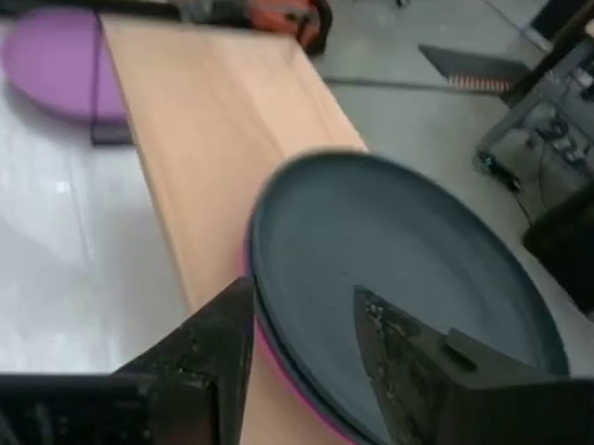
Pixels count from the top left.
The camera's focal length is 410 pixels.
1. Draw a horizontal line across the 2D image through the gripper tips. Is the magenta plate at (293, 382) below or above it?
Below
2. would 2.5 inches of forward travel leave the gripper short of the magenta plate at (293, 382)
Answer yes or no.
No
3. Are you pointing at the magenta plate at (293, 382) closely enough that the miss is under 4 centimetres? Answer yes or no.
No
